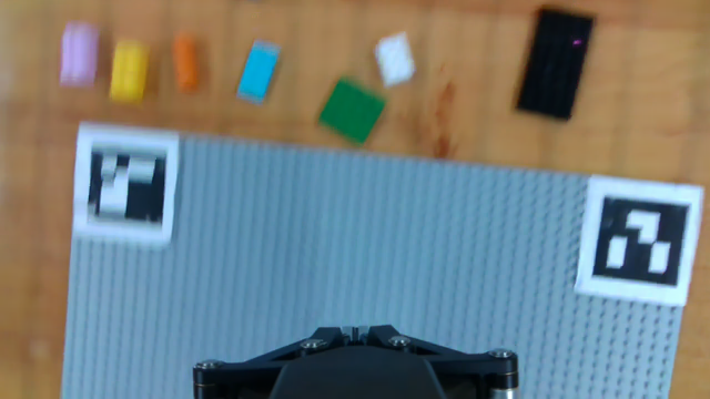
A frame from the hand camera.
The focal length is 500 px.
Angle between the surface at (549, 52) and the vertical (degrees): 88°
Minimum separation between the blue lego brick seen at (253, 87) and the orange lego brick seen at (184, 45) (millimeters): 24 millimeters
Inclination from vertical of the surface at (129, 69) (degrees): 81°
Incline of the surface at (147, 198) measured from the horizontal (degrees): 0°
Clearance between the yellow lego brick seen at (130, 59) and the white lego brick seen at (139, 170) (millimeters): 35 millimeters
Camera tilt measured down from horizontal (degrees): 84°
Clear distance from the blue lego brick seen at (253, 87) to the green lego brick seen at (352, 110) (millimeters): 36 millimeters
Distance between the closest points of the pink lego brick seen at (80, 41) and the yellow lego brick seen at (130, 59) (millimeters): 13 millimeters
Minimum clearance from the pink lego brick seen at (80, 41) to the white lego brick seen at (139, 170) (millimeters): 52 millimeters
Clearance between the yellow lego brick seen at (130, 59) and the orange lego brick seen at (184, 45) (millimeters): 15 millimeters
